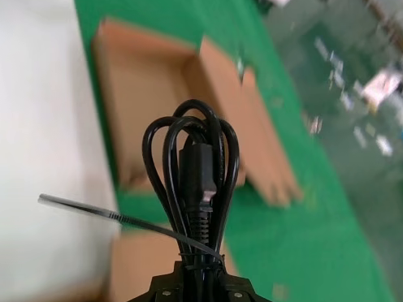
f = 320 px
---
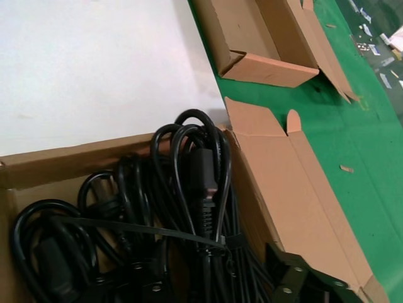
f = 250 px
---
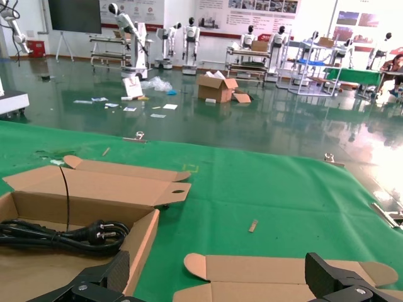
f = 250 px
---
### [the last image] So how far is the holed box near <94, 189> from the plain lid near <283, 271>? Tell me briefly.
Straight line: 341 millimetres.

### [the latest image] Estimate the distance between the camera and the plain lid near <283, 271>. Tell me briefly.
About 356 millimetres from the camera.

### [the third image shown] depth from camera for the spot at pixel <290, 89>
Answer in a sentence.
It's 5356 millimetres away.

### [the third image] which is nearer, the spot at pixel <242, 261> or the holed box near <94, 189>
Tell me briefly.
The spot at pixel <242, 261>, it seems.

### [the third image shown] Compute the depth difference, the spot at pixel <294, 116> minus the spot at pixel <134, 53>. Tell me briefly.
-1213 millimetres.

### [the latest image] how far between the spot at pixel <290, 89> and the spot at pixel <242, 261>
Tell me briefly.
Straight line: 5543 millimetres.

